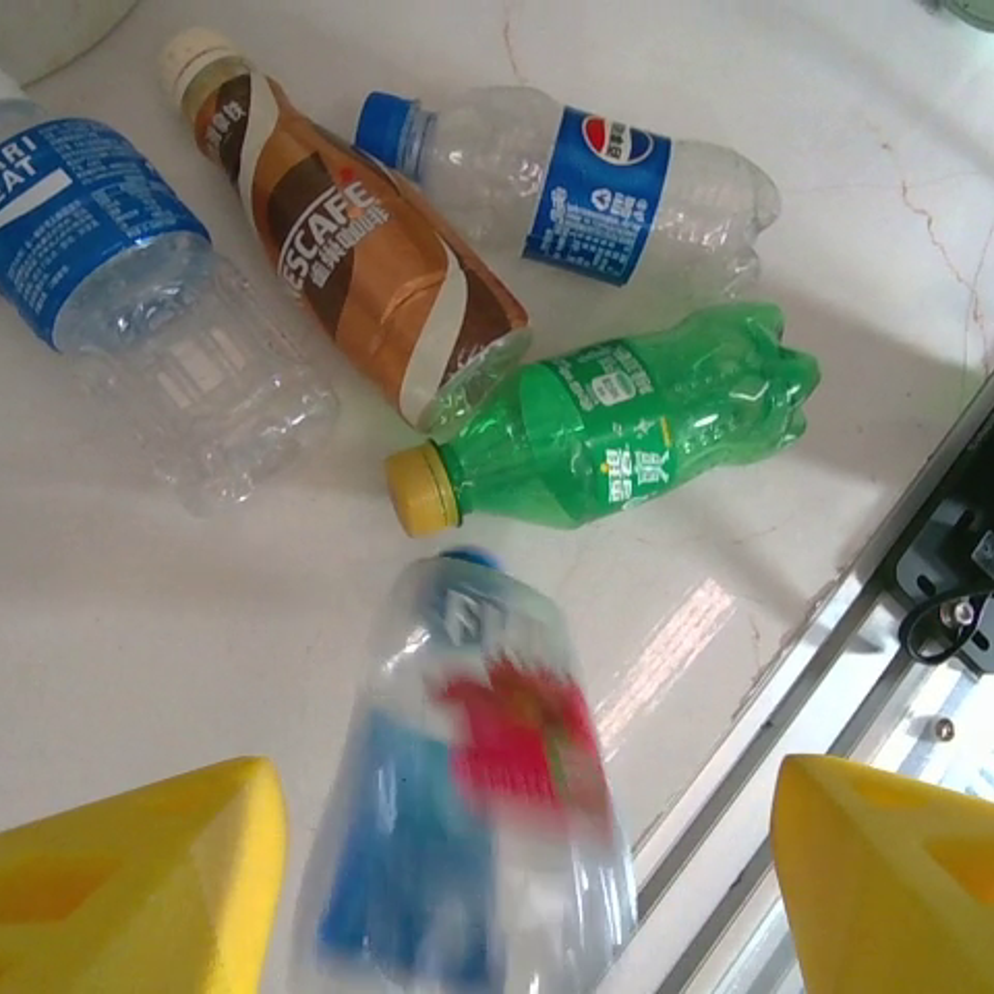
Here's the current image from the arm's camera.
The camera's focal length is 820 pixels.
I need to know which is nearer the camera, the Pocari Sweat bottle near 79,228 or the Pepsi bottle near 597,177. the Pocari Sweat bottle
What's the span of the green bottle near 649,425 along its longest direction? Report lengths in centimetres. 15.6 centimetres
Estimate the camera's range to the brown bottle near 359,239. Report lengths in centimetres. 26.1 centimetres
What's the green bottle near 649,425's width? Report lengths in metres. 0.057 metres
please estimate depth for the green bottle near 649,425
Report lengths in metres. 0.272 metres
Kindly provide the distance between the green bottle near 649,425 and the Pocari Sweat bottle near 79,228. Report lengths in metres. 0.184 metres
